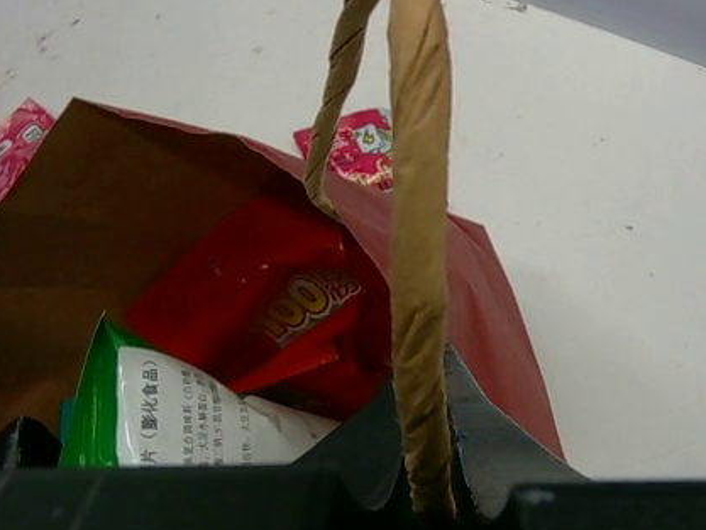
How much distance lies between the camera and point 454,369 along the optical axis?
0.122 m

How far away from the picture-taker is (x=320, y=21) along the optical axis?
596 millimetres

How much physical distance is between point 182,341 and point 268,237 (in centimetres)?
5.7

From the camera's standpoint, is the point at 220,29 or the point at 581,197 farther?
the point at 220,29

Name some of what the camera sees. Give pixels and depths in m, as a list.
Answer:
- red packet (266, 307): 0.284 m

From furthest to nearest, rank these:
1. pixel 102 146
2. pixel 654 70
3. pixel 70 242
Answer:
pixel 654 70, pixel 70 242, pixel 102 146

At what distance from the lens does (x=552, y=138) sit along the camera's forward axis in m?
0.525

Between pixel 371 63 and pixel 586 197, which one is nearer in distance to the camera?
pixel 586 197

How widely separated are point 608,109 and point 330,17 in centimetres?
25.6

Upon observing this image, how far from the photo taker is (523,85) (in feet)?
1.808

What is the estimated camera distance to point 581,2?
0.597 meters

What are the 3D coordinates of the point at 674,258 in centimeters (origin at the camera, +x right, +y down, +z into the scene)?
(23.9, -0.5, 47.0)

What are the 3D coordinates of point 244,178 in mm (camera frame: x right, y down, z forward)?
(-42, -34, 271)

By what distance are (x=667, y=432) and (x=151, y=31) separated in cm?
52.6

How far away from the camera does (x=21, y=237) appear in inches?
9.96

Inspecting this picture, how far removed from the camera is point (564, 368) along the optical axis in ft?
1.444

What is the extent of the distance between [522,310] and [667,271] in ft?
0.378

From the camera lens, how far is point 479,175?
513 millimetres
